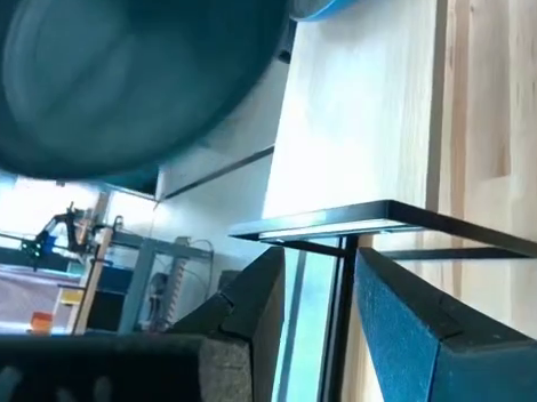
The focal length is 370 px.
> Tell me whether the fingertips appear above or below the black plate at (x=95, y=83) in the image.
The fingertips appear below the black plate at (x=95, y=83) in the image.
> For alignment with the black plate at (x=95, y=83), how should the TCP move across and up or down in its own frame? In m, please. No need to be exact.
It's 0.13 m left and 0.05 m up in the gripper's frame.
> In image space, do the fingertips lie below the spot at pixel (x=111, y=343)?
No.
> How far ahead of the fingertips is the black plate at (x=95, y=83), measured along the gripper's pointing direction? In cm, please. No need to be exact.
About 13 cm.
